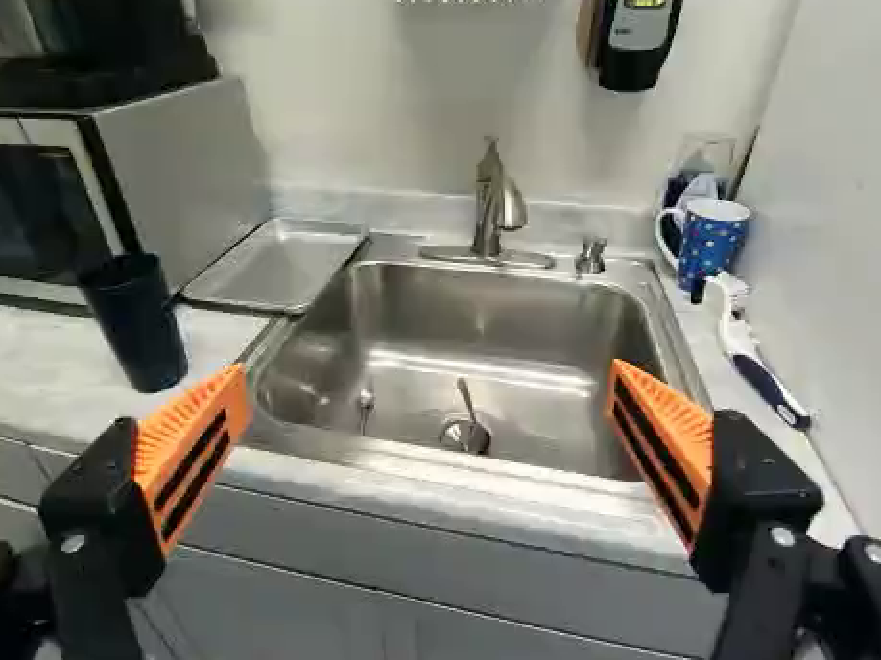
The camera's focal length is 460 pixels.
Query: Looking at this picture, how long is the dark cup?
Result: Maybe 17.9 cm.
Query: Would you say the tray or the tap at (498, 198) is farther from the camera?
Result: That's the tray.
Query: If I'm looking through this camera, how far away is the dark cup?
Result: 51.5 cm from the camera.
